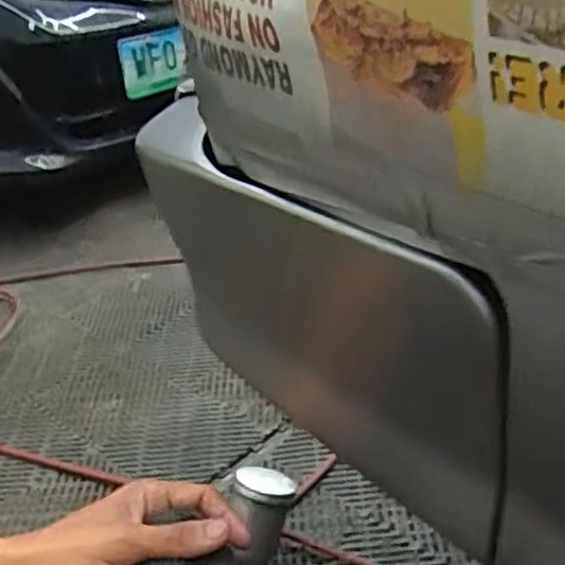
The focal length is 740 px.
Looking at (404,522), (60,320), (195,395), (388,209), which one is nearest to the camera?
(388,209)

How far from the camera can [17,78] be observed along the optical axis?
1.721m

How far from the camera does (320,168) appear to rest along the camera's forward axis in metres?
0.304

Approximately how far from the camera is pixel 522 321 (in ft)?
0.872

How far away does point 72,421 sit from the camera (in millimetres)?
1290

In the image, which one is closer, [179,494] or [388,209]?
[388,209]

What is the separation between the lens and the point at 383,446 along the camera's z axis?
389 millimetres

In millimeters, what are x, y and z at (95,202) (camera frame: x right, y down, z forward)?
(-450, -191, 1819)

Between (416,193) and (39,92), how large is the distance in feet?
5.450

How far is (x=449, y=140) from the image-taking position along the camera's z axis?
24.3 centimetres

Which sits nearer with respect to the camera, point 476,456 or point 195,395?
point 476,456

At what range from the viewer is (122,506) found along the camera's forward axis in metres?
0.478

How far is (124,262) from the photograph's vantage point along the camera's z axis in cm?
174.3

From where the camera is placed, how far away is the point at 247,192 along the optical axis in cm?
34.9

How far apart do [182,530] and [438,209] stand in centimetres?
27.6

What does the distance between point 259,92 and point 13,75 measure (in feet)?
5.166

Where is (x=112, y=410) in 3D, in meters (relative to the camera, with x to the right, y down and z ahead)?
(-0.299, 0.227, 1.311)

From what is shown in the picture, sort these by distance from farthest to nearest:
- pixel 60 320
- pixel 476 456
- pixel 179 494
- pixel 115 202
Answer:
pixel 115 202 → pixel 60 320 → pixel 179 494 → pixel 476 456

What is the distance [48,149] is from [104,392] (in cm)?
69.7

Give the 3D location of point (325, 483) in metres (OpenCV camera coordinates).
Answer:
(0.065, 0.300, 1.083)

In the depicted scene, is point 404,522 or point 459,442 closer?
point 459,442

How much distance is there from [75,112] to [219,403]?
0.870 meters

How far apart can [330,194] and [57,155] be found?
1589 millimetres
